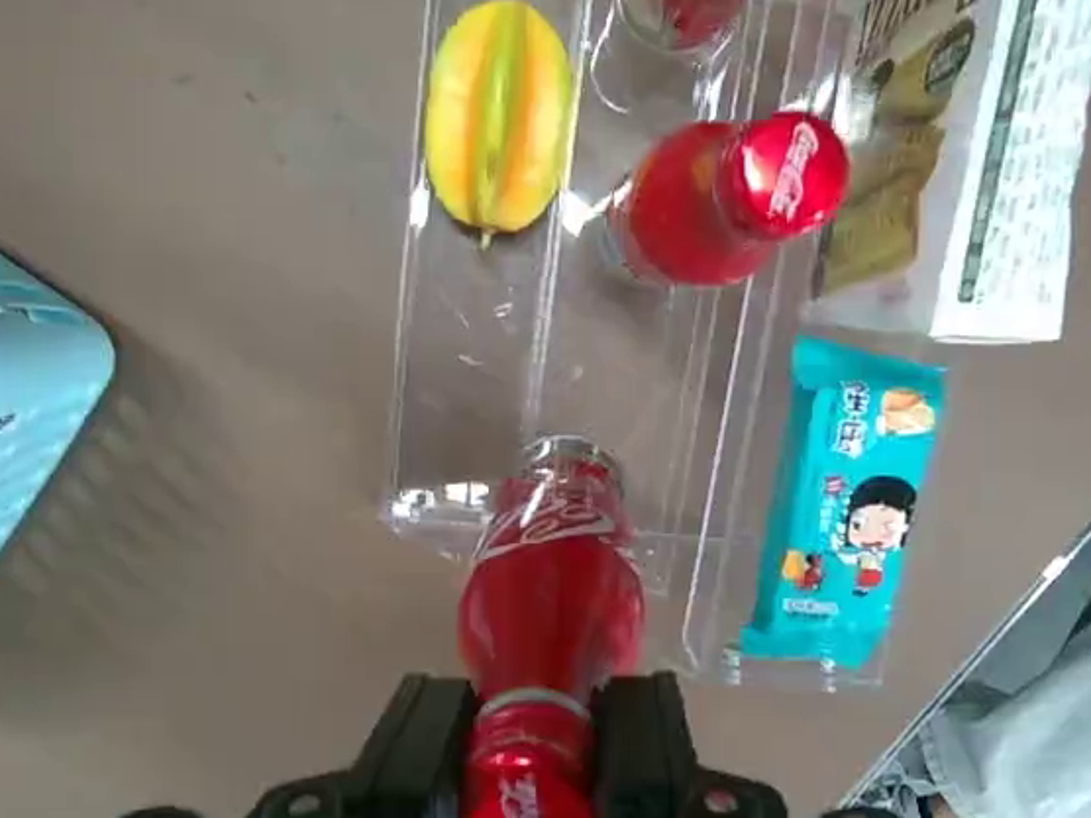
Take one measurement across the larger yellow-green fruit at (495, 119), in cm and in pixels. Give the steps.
True span: about 7.1 cm
Edge pixels: (422, 116), (571, 123)
Span in the image = sqrt((571 - 422)^2 + (123 - 116)^2) = 149 px
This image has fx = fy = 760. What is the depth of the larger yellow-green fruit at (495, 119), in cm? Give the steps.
Distance = focal length * true span / span in the image = 760 * 7.1 / 149 = 36.2 cm
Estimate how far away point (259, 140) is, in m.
0.394
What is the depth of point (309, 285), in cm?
41.3
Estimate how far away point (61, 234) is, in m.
0.395
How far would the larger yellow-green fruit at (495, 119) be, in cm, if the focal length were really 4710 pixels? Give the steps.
Distance = focal length * true span / span in the image = 4710 * 7.1 / 149 = 224.4 cm
